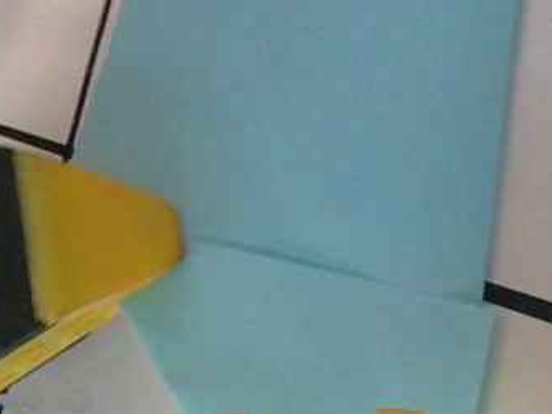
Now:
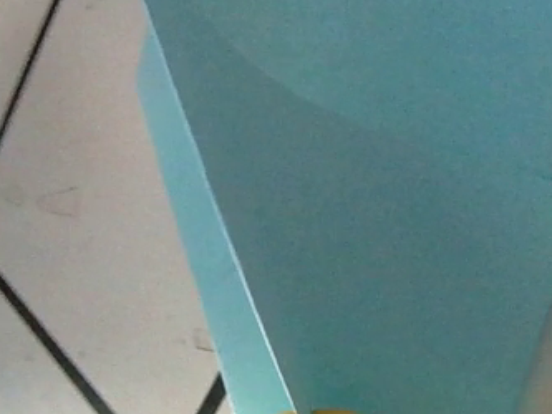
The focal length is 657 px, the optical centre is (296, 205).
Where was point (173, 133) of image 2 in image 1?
[155, 330]
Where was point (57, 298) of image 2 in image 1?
out of view
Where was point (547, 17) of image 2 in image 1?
[391, 215]
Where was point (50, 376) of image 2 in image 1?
out of view
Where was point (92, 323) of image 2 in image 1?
out of view
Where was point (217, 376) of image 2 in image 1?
out of view
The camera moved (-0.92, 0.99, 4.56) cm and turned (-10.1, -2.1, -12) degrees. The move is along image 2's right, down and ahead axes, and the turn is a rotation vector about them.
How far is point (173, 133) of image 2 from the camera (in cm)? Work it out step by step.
In image 1: (155, 330)
Lens distortion: small
Without the rotation = (155, 330) rotated by (10.1, 2.1, 12) degrees = (171, 184)
Parallax in y = 184 - 133 = 51 px
Pixels from centre = 184 - 205 = -21 px
Depth = (focal length * move down - pixels from centre * move ahead) / parallax = (657 * 0.99 - (-21) * 4.56) / 51 = (650.43 - (-95.76)) / 51 = 746.19 / 51 = 14.6 cm
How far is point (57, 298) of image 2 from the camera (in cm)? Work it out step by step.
In image 1: out of view, so can't triangulate
Depth: about 15.7 cm
